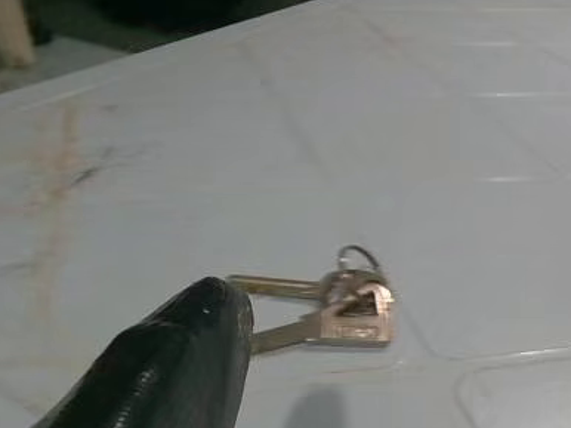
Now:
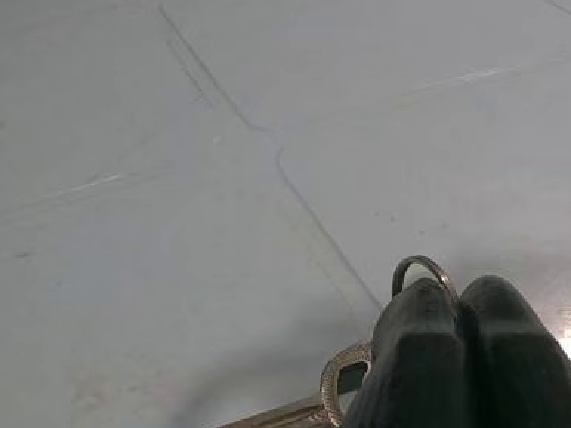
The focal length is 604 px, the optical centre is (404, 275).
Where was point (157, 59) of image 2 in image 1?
[288, 134]
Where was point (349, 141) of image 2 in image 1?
[392, 192]
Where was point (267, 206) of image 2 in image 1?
[340, 212]
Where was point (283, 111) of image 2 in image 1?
[357, 172]
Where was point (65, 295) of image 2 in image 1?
[229, 228]
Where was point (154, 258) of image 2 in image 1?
[276, 222]
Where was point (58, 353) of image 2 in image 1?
[224, 250]
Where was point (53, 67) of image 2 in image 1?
[227, 127]
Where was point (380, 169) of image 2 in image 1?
[406, 208]
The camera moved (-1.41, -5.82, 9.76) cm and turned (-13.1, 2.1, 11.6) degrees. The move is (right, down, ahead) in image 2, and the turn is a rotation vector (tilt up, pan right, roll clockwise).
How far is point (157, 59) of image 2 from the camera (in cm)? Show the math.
Same point in image 1: (288, 134)
Lens distortion: small
Corrected for the turn = (288, 134) rotated by (13.1, -2.1, -11.6) degrees = (211, 8)
Shift in x = 211 - 157 = 54 px
Pixels from centre = 211 - 404 = -193 px
Depth = (focal length * move right - pixels from centre * move ahead) / shift = (604 * (-1.41) - (-193) * 9.76) / 54 = (-851.64 - (-1883.68)) / 54 = 1032.04 / 54 = 19.1 cm
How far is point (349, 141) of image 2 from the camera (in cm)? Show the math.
Same point in image 1: (392, 192)
Lens distortion: small
Corrected for the turn = (392, 192) rotated by (13.1, -2.1, -11.6) degrees = (336, 52)
Shift in y = 52 - 141 = -89 px
Pixels from centre = 52 - 275 = -223 px
Depth = (focal length * move down - pixels from centre * move ahead) / shift = (604 * (-5.82) - (-223) * 9.76) / (-89) = (-3515.28 - (-2176.48)) / (-89) = -1338.8 / (-89) = 15.0 cm
